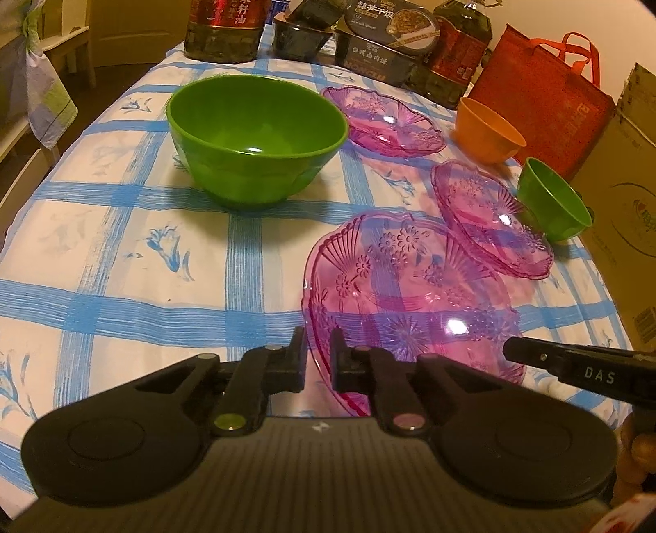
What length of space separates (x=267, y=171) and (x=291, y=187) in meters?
0.037

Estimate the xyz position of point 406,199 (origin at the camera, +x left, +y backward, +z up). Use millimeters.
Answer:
(-94, -319, 65)

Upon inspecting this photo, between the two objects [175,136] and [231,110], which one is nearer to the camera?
[175,136]

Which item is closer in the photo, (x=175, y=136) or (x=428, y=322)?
(x=175, y=136)

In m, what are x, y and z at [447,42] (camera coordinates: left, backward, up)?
(-0.290, -0.522, 0.496)

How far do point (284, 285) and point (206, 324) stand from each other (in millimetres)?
62

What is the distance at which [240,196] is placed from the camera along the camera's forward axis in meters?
0.220

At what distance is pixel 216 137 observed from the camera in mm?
264

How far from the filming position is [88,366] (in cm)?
13.6

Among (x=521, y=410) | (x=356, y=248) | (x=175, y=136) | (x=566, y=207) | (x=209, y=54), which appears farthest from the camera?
(x=209, y=54)

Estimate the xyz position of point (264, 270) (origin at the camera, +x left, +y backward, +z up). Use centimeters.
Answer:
(4.1, -21.9, -0.8)

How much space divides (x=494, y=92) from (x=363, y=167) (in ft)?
1.738

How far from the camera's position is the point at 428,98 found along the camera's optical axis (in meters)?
0.634

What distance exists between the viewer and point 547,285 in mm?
315

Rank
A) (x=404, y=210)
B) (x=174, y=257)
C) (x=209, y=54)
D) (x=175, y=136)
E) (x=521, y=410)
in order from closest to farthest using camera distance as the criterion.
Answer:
1. (x=521, y=410)
2. (x=175, y=136)
3. (x=174, y=257)
4. (x=404, y=210)
5. (x=209, y=54)

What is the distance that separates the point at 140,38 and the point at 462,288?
2105 mm

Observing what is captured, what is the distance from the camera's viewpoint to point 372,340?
0.209 metres

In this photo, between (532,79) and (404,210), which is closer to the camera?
(404,210)

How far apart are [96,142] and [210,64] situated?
0.967ft

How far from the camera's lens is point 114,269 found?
0.592ft

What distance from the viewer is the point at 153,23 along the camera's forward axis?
47.52 inches

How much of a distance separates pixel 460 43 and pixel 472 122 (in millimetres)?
282

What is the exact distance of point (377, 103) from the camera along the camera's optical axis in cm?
43.0
